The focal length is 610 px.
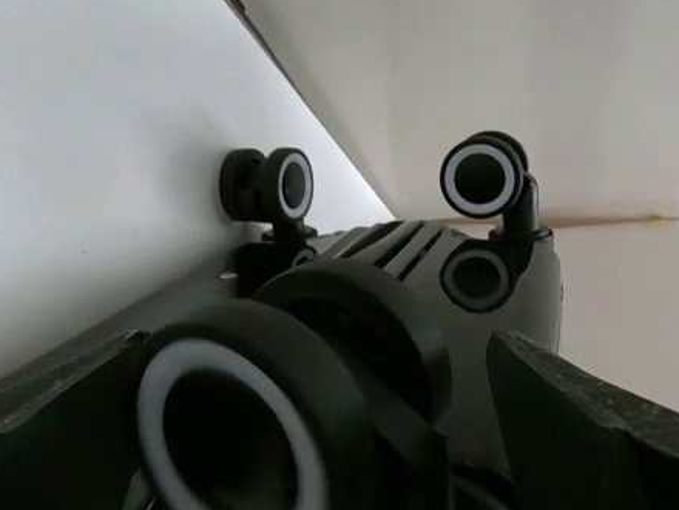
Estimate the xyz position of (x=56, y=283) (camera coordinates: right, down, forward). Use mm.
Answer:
(-135, 14, 287)

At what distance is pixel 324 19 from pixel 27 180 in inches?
11.46

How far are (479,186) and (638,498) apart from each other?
0.313 m

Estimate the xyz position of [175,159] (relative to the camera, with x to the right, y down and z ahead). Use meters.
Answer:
(-0.101, -0.058, 0.372)

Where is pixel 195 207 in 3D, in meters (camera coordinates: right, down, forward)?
(-0.094, -0.031, 0.395)

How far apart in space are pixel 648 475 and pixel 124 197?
308 mm

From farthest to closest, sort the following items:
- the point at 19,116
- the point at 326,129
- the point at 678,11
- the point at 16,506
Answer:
1. the point at 326,129
2. the point at 678,11
3. the point at 19,116
4. the point at 16,506

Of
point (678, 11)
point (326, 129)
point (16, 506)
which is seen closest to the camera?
point (16, 506)

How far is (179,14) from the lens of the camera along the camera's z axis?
14.61 inches

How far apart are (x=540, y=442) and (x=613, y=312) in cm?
77.5

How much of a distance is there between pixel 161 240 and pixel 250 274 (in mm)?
81

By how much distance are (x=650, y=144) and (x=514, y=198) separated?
1.137ft

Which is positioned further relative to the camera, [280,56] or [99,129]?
[280,56]

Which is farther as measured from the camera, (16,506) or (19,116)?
(19,116)

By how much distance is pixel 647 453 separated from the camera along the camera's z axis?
7.1 centimetres

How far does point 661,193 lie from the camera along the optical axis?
729 mm

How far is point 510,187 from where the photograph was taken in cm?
36.5

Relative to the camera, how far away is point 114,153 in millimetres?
322

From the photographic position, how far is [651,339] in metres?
0.782

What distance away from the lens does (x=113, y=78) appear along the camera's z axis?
31.9 centimetres

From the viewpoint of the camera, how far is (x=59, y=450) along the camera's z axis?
0.098 metres

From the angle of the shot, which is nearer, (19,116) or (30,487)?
(30,487)

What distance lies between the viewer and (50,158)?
282 mm
